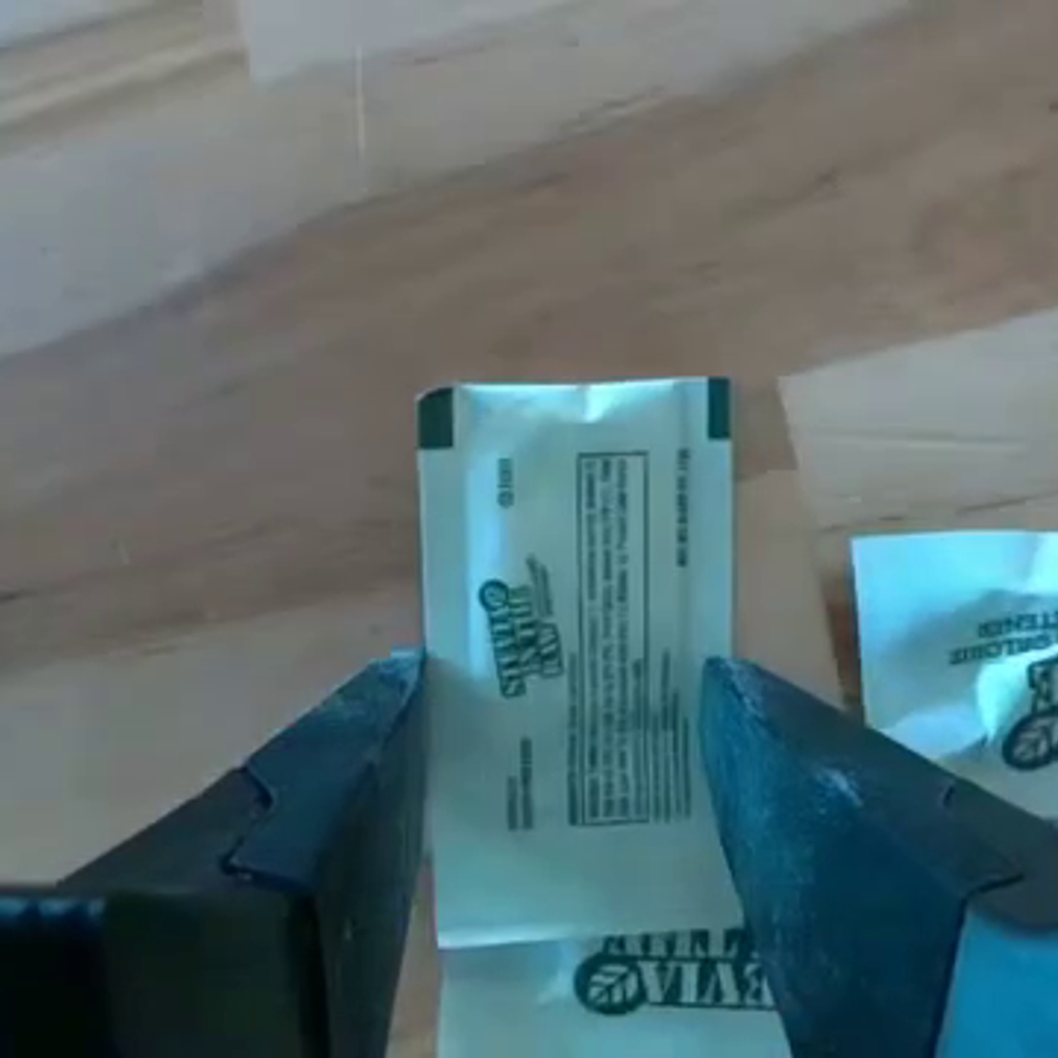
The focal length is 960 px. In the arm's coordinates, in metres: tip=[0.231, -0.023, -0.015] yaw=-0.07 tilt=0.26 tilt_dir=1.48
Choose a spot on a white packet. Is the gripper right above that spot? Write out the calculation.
White packet: at (574, 471)
Spot straight below the gripper: (579, 706)
Gap right in the image ≈ -0.001 m
Gap up in the image ≈ 0.027 m
Image right, in the arm's axes = (cos(yaw), sin(yaw)) = (cos(-0.07), sin(-0.07)) = (0.998, -0.070)
Image up, in the arm's axes = (-sin(yaw), cos(yaw)) = (0.070, 0.998)
Move = gap right × image right + gap up × image up = -0.001 × (0.998, -0.070) + 0.027 × (0.070, 0.998) = (0.001, 0.027) m
New position = tip + move = (0.231, -0.023) + (0.001, 0.027) = (0.232, 0.004) m
Length of the move = √(0.001² + 0.027²) = 0.027 m
Lined up (within 0.02 m)? 0.027 ≥ 0.02, so no
